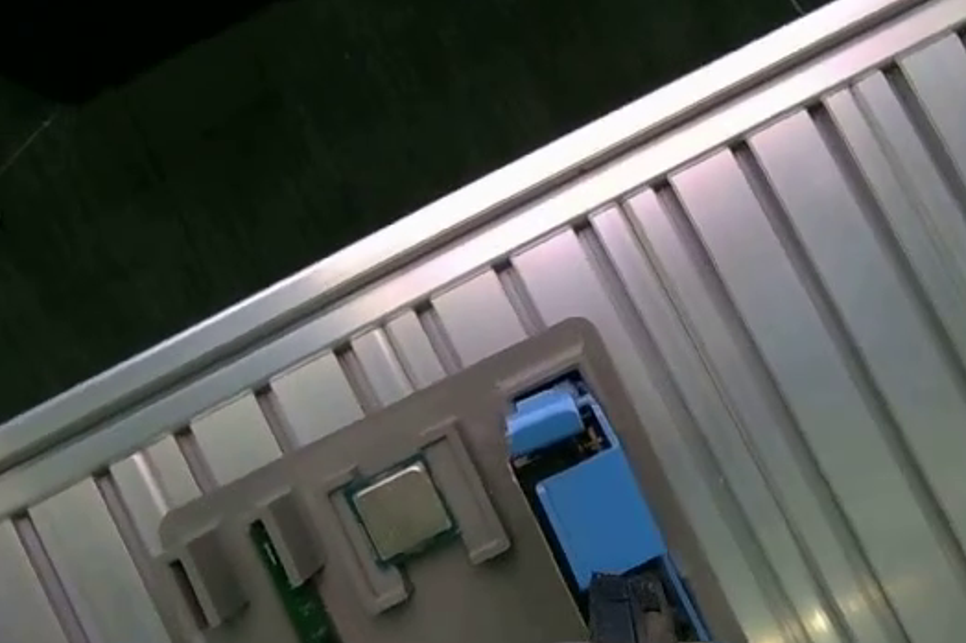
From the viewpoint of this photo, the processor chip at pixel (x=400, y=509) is 29.7 centimeters away.
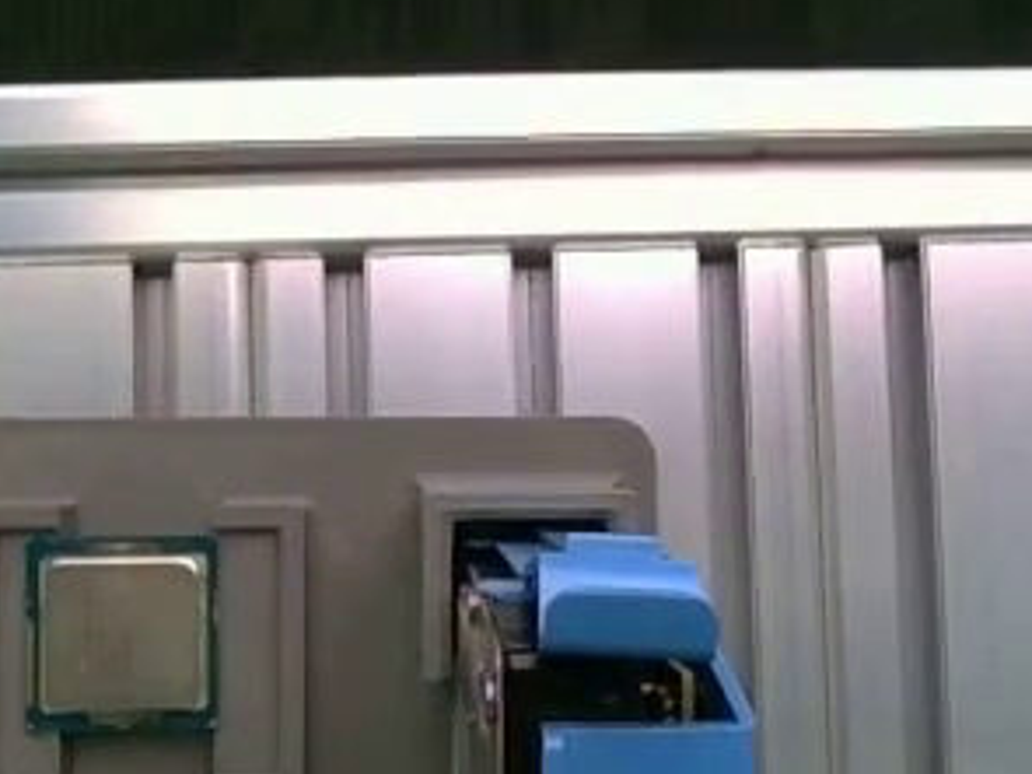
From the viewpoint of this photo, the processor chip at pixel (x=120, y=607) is 26.4 centimeters away.
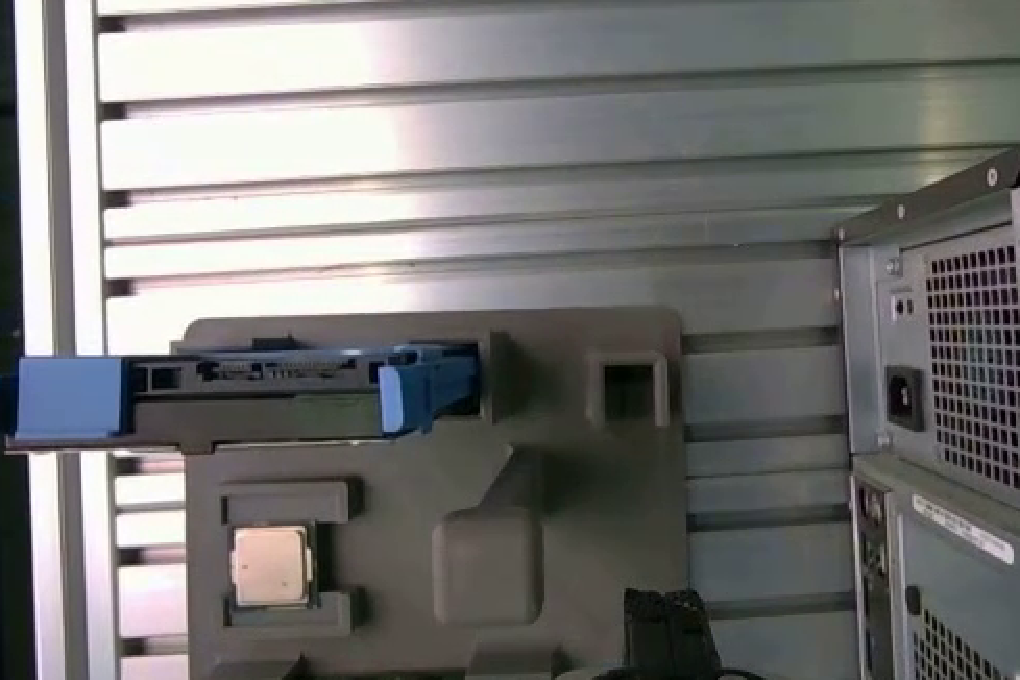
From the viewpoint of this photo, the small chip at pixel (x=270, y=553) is 34.1 centimeters away.
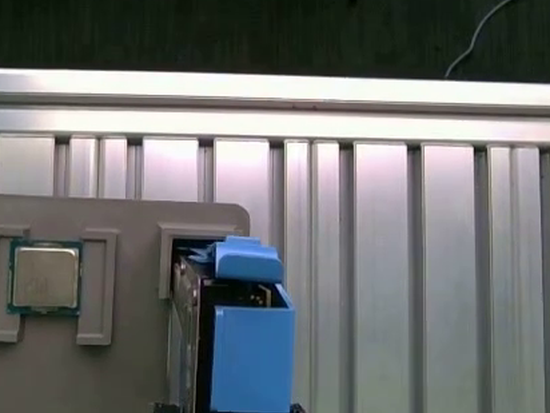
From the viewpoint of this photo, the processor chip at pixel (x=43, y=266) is 26.5 centimeters away.
